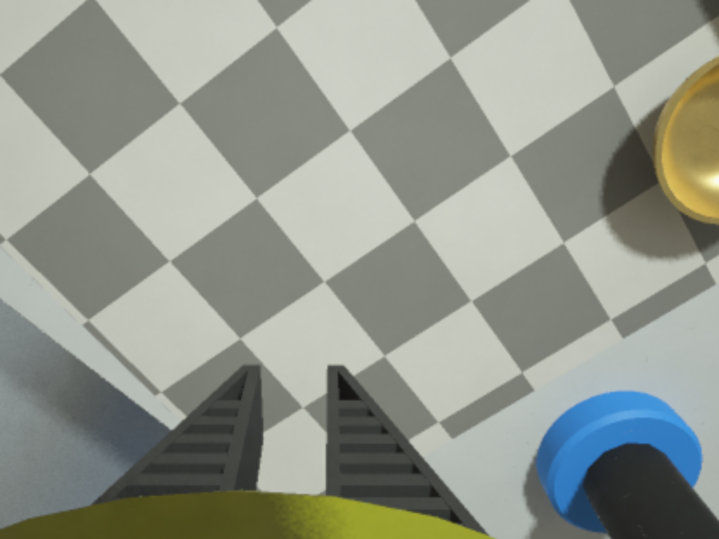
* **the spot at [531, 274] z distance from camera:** 12.1in
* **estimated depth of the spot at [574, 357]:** 13.0in
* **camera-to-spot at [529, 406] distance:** 13.4in
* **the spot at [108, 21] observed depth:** 9.6in
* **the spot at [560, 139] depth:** 11.0in
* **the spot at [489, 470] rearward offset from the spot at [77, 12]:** 4.6in
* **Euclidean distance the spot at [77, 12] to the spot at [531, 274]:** 9.8in
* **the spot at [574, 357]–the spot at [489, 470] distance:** 3.5in
